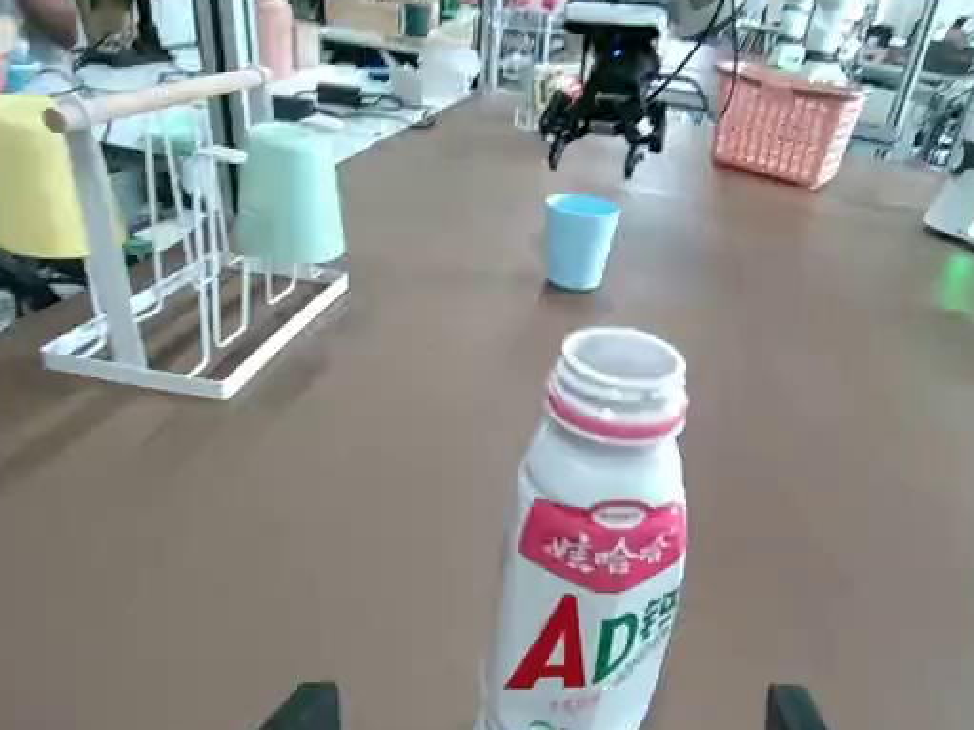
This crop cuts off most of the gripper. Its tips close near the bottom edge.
Compared with the fingertips, the red label sits off to the side by 10 millimeters to the right.
Measured in the wrist cam image, the red label's vertical distance from the end effector's aim line is 18 millimeters up.
For the fingertips to be even with the red label, the arm must advance 60 millimeters.
